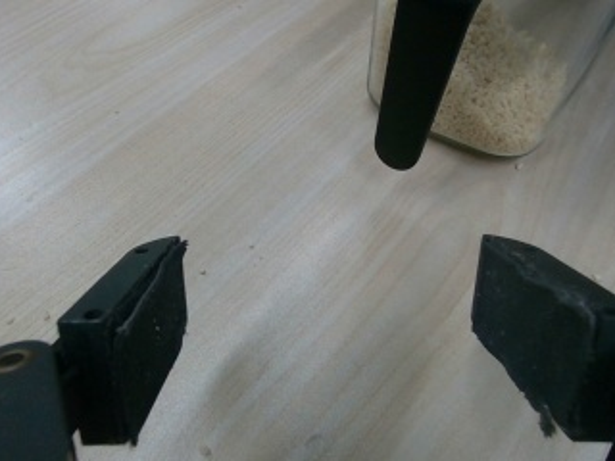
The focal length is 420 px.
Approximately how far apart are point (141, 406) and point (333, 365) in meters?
0.065

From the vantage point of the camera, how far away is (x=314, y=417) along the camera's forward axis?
0.116m

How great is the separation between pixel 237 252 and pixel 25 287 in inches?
2.85

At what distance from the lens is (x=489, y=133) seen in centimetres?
15.5

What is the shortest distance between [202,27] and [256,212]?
124 mm

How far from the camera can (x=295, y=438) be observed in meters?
0.113

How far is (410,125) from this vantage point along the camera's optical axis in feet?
0.412

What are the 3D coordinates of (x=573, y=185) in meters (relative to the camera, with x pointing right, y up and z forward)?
(0.098, 0.017, 0.155)

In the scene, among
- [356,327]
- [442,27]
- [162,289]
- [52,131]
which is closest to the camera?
[162,289]

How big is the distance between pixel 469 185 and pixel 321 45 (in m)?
0.104

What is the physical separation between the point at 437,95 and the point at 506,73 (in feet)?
0.135

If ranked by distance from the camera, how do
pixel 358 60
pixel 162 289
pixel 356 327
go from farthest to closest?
pixel 358 60, pixel 356 327, pixel 162 289

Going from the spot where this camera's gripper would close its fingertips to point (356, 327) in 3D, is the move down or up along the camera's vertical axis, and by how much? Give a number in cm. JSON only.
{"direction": "down", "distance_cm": 2.4}

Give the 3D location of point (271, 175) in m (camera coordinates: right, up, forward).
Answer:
(-0.014, 0.021, 0.162)

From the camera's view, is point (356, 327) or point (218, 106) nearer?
point (356, 327)

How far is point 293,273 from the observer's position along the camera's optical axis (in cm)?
14.0

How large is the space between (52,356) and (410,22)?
0.342 ft

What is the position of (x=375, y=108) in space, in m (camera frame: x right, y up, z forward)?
(0.030, 0.053, 0.181)

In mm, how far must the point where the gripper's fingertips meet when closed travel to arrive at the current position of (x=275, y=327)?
34

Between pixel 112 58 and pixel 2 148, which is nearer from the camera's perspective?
pixel 2 148

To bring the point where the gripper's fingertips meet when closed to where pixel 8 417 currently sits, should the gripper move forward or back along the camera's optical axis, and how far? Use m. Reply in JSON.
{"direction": "back", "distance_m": 0.064}

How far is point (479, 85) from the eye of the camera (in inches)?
5.74

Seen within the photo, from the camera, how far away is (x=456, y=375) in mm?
121

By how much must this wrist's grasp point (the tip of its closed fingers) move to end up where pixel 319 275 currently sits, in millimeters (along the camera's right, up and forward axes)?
(-3, -9, 26)

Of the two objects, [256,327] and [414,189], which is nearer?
[256,327]

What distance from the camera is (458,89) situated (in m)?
0.149

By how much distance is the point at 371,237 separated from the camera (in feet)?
0.479
